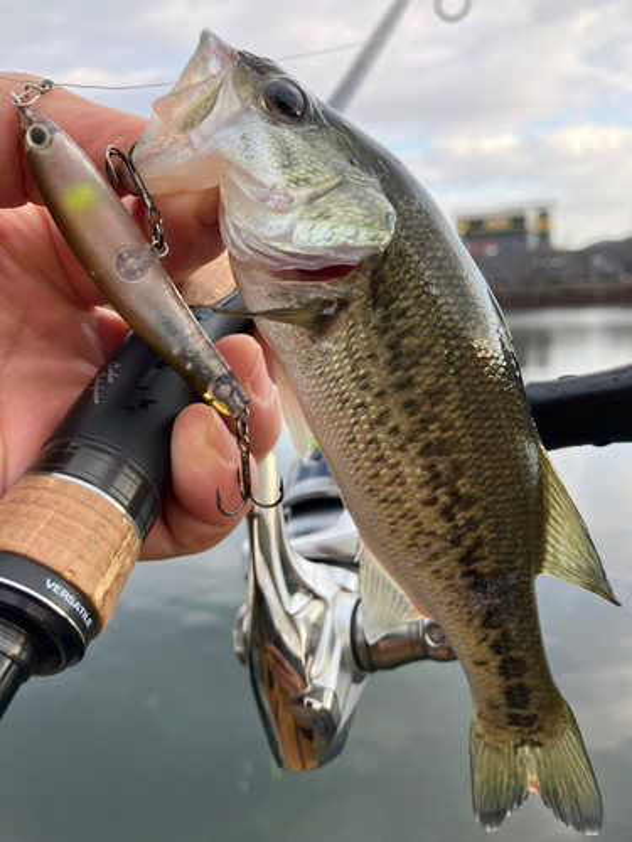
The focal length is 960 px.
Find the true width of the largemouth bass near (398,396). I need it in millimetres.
That'd be about 49 millimetres.
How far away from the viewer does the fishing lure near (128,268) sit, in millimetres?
179 millimetres, roughly.
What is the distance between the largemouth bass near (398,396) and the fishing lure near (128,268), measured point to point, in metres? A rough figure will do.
Around 0.06 metres, point to point.
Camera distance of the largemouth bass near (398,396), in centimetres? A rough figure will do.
I'd say 20 centimetres.
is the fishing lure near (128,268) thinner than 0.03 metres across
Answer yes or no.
Yes
